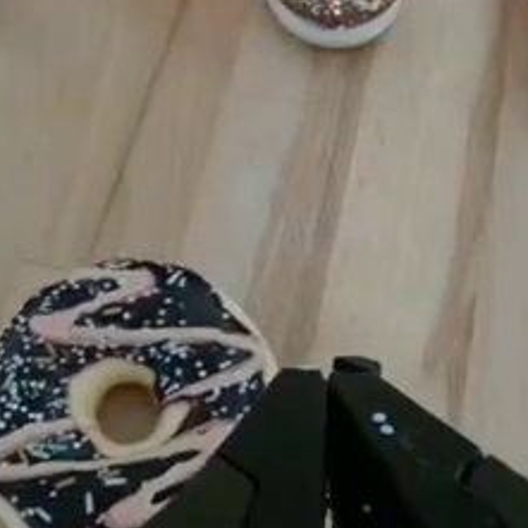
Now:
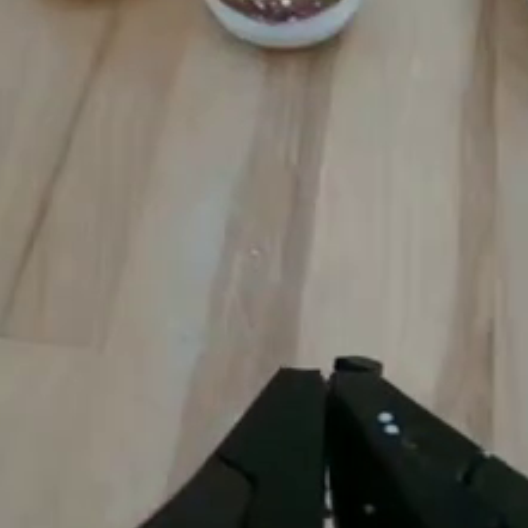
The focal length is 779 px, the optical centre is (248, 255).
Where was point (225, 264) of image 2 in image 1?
[269, 232]
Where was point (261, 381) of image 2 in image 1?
[292, 330]
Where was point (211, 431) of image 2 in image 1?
[251, 365]
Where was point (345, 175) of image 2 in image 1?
[371, 166]
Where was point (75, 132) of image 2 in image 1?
[149, 105]
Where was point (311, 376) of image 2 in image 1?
on the gripper
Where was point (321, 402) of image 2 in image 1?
on the gripper
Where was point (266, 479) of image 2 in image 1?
on the gripper
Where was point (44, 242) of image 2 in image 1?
[122, 199]
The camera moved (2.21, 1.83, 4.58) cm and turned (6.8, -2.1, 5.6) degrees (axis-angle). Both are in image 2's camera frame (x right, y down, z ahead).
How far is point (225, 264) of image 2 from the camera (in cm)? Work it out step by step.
In image 1: (269, 232)
Lens distortion: small
Without the rotation = (269, 232) rotated by (-6.8, 2.1, -5.6) degrees = (300, 321)
Shift in x = 300 - 225 = 75 px
Pixels from centre = 300 - 248 = 52 px
Depth = (focal length * move right - pixels from centre * move ahead) / shift = (779 * 2.21 - 52 * 4.58) / 75 = (1721.59 - 238.16) / 75 = 1483.43 / 75 = 19.8 cm
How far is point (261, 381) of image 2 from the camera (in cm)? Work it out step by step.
In image 1: (292, 330)
Lens distortion: small
Without the rotation = (292, 330) rotated by (-6.8, 2.1, -5.6) degrees = (334, 419)
Shift in x = 334 - 261 = 73 px
Pixels from centre = 334 - 248 = 86 px
Depth = (focal length * move right - pixels from centre * move ahead) / shift = (779 * 2.21 - 86 * 4.58) / 73 = (1721.59 - 393.88) / 73 = 1327.71 / 73 = 18.2 cm
